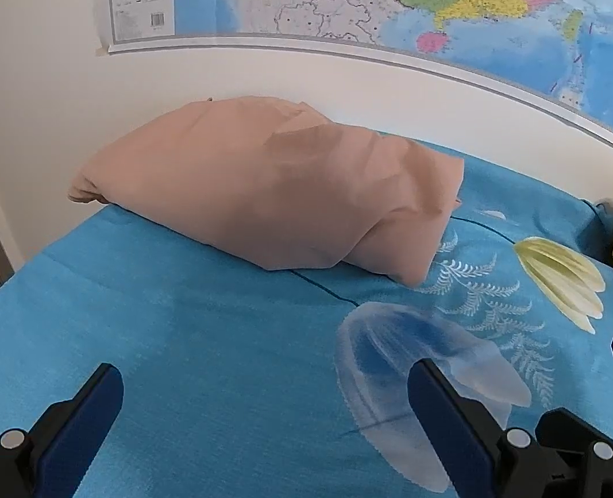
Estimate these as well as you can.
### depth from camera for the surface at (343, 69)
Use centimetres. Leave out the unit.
36.7

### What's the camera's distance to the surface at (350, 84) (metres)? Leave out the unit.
0.375

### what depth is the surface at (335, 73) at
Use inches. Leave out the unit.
14.6

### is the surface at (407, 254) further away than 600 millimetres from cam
no

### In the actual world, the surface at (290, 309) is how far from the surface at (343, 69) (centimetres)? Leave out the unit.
28.8

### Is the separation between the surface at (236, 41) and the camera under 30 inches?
yes

